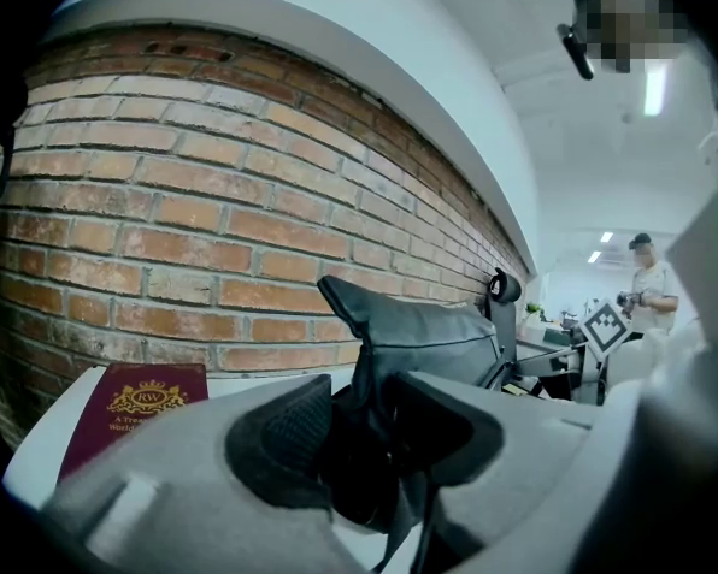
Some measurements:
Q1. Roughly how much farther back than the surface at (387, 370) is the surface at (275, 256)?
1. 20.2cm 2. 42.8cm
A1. 1

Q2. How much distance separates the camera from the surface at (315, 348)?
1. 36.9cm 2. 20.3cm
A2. 1

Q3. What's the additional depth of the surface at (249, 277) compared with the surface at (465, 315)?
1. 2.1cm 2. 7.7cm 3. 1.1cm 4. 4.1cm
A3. 2

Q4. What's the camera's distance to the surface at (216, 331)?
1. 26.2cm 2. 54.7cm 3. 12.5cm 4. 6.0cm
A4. 1

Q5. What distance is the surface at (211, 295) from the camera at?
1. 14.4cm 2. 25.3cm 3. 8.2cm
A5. 2

